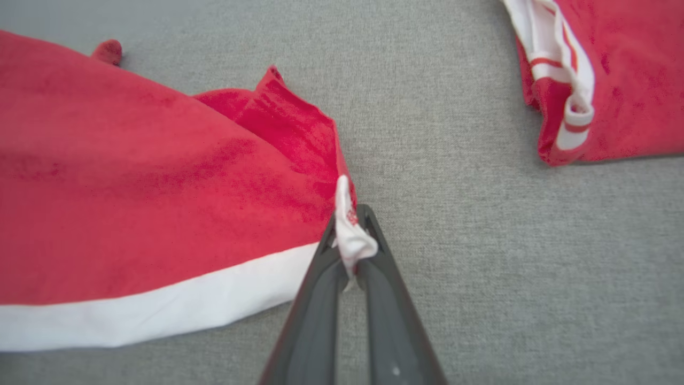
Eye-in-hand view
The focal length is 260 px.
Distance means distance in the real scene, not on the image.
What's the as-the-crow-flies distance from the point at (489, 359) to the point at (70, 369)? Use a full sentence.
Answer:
The 3D distance between the point at (489, 359) and the point at (70, 369) comes to 19.9 cm.
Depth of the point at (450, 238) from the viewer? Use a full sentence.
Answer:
Along the camera's viewing axis, the point at (450, 238) is 12.2 cm out.
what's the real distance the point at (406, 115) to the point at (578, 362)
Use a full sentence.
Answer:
The distance separating the point at (406, 115) and the point at (578, 362) is roughly 13.4 cm.
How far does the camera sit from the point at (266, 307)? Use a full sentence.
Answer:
By my estimate, the point at (266, 307) is 12.0 cm from the camera.
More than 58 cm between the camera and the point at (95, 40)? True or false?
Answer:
False
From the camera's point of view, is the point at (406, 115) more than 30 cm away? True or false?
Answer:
False
